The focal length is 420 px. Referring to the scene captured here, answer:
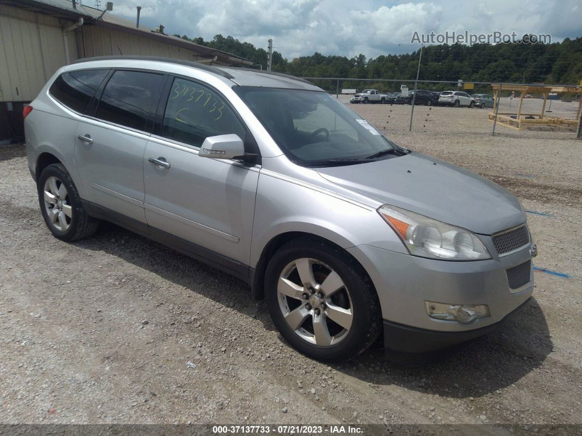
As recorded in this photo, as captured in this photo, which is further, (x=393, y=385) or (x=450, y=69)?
(x=450, y=69)

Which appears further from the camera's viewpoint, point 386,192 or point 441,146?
point 441,146

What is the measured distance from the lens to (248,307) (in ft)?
11.4

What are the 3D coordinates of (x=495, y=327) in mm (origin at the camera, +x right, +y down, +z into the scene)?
(1231, 659, 2523)

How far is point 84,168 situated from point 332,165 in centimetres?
250

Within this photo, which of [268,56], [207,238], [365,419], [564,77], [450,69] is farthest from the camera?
[450,69]

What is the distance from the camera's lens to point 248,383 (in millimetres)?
2607

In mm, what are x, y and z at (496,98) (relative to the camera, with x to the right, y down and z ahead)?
(9061, -5260, 18469)

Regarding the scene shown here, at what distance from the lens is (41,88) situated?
37.9 feet

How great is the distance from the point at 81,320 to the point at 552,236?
5.25 meters

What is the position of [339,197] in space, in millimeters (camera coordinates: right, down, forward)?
(300, -129, 2598)

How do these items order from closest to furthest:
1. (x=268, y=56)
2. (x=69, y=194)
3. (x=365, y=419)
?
(x=365, y=419) → (x=69, y=194) → (x=268, y=56)

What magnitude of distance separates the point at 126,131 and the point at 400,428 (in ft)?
10.2

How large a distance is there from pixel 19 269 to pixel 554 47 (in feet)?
237

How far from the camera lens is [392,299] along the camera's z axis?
2402mm

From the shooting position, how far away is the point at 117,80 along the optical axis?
3957 millimetres

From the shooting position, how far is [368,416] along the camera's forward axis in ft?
7.84

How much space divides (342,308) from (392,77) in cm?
5931

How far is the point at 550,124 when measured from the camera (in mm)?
18531

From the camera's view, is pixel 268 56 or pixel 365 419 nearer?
pixel 365 419

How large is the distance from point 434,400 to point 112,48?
583 inches

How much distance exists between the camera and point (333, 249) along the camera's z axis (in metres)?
2.57

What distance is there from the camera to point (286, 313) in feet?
9.53
